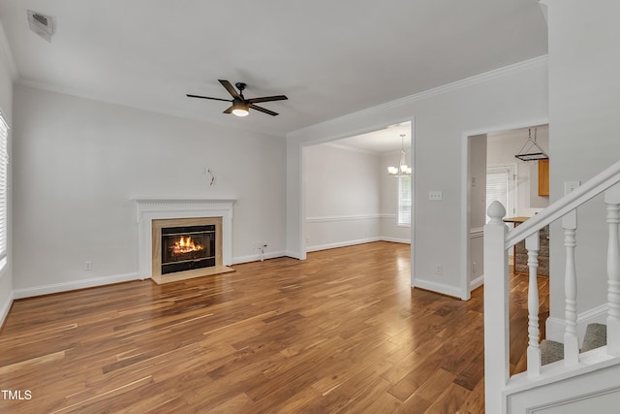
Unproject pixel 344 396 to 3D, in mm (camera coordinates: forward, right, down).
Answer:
(1850, 224, 1231)

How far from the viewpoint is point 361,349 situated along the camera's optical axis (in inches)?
95.3

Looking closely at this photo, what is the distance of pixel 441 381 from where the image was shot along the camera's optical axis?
6.53 ft

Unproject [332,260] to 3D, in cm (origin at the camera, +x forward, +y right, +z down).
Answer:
(600, 48, 113)

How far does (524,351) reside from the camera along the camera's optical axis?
7.69ft

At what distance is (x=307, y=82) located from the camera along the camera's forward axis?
12.0ft

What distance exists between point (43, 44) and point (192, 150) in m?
2.38

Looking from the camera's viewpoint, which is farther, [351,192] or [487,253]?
[351,192]

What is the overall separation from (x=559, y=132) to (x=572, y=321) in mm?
1560

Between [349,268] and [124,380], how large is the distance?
3881mm

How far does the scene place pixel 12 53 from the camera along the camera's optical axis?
9.71 ft

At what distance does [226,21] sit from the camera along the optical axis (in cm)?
243

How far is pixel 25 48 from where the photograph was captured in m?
2.88

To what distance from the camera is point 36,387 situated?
1.95 meters

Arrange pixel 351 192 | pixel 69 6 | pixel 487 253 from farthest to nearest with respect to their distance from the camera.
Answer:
1. pixel 351 192
2. pixel 69 6
3. pixel 487 253

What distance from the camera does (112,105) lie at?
426cm

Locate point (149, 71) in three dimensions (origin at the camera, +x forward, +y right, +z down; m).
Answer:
(3.33, -1.88, -1.59)

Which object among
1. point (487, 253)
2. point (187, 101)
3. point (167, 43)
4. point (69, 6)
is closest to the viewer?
point (487, 253)

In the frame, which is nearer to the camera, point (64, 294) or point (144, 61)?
point (144, 61)

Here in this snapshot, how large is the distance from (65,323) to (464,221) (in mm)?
4672

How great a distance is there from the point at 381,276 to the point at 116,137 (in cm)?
469

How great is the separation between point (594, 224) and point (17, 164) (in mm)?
5931

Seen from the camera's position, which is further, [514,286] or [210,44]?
[514,286]
